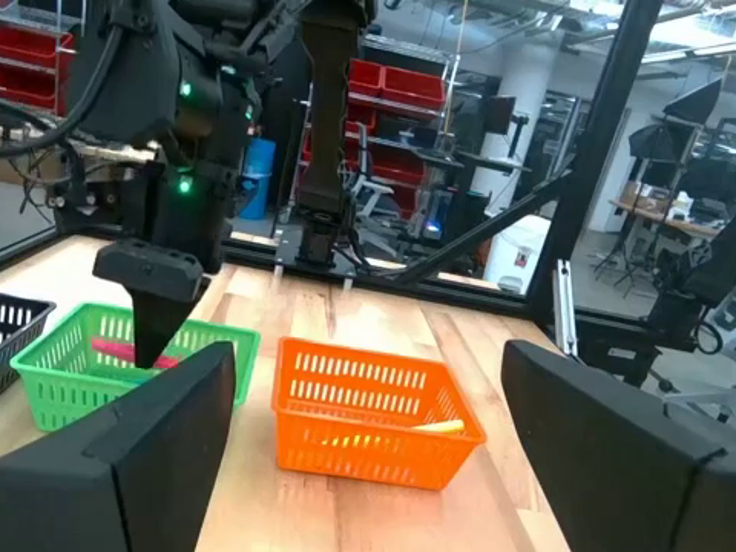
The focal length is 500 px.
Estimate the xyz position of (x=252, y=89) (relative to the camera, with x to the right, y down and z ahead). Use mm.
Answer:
(-78, -124, 326)

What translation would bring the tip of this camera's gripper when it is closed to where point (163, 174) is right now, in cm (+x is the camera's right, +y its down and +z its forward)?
(-13.3, -8.5, 19.8)

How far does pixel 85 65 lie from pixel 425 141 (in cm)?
371.2

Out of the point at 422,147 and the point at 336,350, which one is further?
the point at 422,147

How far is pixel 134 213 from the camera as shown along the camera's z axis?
0.306m

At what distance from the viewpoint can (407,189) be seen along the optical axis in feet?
12.700

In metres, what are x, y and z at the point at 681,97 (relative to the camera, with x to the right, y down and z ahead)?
(2.440, -1.397, 4.063)

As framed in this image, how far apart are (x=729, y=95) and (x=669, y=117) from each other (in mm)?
447

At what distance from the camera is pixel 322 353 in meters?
0.434

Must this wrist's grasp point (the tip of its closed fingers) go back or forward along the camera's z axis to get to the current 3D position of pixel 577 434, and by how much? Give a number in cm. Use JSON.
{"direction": "back", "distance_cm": 2.7}

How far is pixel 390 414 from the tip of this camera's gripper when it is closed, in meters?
0.356

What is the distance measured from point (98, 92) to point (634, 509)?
27.6cm

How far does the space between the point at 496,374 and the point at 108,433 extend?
1.868ft

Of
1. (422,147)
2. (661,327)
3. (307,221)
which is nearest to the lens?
(307,221)

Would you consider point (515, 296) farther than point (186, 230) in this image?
Yes

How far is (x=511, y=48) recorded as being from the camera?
13.525ft

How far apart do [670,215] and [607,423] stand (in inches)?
174.29

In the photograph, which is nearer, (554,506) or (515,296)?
(554,506)

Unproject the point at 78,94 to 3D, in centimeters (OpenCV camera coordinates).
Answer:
(-15.1, -9.5, 24.7)

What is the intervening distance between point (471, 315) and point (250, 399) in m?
0.439

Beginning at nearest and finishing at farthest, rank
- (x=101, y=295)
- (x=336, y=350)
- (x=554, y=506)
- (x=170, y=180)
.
(x=554, y=506) → (x=170, y=180) → (x=336, y=350) → (x=101, y=295)

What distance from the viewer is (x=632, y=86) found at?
72.2 centimetres

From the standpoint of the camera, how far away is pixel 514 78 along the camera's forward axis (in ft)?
13.663

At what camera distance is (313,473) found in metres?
0.359

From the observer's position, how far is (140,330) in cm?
33.4

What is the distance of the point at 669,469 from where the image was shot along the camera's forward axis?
6.5cm

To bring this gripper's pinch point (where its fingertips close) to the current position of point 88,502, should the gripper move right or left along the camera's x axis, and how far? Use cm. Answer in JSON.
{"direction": "left", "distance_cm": 3.1}
